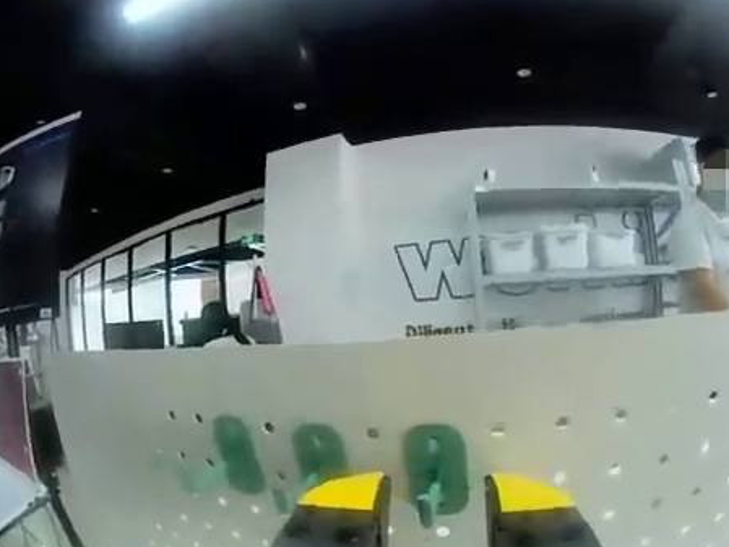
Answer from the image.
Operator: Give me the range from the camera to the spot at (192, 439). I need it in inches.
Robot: approx. 6.4 inches
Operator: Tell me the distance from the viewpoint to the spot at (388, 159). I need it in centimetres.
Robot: approx. 284.2 centimetres
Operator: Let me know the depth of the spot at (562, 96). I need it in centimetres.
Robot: approx. 212.8 centimetres
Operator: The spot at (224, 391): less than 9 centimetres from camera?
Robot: nope
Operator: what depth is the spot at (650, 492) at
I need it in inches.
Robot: approx. 3.5 inches
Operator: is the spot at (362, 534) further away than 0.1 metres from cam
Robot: nope
